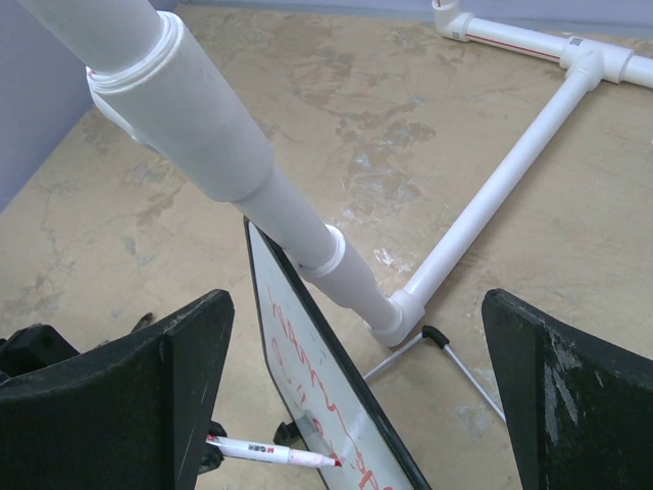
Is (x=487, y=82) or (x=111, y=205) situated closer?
(x=487, y=82)

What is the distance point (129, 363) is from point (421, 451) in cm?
32.5

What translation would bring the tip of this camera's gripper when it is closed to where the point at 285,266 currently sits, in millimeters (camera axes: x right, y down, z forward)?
(-31, -17, 81)

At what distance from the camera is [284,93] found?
0.626 meters

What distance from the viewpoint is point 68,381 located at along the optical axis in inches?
3.01

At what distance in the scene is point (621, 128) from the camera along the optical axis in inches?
16.60

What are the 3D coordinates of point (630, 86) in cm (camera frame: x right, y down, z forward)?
(31.9, -16.7, 43.9)

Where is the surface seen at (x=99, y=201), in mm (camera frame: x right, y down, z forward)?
(-320, -61, 653)

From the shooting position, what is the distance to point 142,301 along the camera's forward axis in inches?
21.11

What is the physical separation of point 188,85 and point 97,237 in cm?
55.0

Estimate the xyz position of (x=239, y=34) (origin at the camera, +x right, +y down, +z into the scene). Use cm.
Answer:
(-14.0, -34.3, 73.6)

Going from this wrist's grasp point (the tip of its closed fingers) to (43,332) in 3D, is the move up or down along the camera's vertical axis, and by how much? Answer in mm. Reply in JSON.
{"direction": "down", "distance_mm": 20}

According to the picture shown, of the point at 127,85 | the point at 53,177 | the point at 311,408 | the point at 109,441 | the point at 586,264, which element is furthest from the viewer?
the point at 53,177

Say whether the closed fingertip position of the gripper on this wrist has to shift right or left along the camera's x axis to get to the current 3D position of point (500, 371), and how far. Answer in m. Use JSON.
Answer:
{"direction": "right", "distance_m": 0.042}

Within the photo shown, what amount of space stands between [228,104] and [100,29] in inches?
1.70

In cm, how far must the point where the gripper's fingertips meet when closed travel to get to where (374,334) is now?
22.8

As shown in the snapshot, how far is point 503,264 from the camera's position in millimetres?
401

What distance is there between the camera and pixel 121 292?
55.6cm

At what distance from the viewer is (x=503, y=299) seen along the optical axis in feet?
0.415

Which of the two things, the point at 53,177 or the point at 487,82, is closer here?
the point at 487,82

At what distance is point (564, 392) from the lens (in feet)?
0.282

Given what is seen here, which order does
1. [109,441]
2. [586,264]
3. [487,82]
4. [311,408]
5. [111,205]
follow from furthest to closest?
[111,205] → [487,82] → [586,264] → [311,408] → [109,441]

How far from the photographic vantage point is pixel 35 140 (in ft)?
2.451

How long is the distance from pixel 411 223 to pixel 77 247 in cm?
45.6

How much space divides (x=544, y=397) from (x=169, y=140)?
0.131m

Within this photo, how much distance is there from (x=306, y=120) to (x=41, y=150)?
1.547ft

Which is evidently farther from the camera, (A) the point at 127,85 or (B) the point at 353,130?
(B) the point at 353,130
